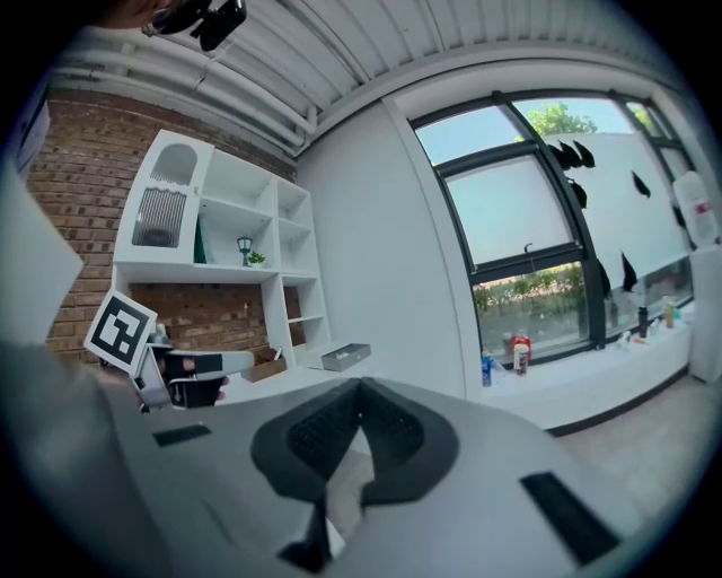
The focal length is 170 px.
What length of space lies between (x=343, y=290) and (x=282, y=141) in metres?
1.490

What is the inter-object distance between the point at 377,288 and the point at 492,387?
92.9cm

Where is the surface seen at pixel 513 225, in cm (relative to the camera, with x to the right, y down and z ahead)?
(101.0, -42.7, 86.9)

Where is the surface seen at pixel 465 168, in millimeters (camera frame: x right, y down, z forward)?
(774, -902, 1000)

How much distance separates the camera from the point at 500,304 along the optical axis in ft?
3.142

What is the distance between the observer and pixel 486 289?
39.38 inches

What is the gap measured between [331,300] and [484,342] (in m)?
1.139

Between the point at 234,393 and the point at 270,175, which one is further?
the point at 270,175

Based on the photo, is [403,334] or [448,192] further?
[448,192]

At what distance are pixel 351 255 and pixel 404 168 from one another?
0.685 meters

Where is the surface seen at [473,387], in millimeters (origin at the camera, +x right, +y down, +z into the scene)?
(604, 533, 751)

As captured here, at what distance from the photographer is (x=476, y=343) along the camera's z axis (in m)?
0.761

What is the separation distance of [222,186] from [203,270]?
63.4 cm

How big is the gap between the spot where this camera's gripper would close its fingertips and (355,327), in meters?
1.043

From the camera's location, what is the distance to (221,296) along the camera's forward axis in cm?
78.7

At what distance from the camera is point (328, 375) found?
0.663 metres

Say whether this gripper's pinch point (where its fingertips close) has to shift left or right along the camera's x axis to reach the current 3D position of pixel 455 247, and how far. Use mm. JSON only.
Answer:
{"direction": "right", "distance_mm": 503}

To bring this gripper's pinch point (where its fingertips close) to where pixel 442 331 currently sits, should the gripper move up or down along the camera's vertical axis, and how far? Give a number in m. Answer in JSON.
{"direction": "down", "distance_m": 0.174}

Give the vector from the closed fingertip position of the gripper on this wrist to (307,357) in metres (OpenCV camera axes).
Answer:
(-0.259, 0.280, 0.674)

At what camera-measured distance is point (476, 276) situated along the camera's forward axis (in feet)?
3.269

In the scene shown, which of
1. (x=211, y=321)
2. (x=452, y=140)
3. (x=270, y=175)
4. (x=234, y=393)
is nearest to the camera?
(x=234, y=393)

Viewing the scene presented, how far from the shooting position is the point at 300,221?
3.770 feet

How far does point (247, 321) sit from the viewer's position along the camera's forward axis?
892 mm

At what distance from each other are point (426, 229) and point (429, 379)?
86.5cm

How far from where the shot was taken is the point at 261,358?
76.4cm

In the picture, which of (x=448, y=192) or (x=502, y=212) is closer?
(x=502, y=212)

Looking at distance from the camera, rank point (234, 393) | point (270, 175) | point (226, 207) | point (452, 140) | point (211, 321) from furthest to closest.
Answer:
point (452, 140), point (270, 175), point (211, 321), point (226, 207), point (234, 393)
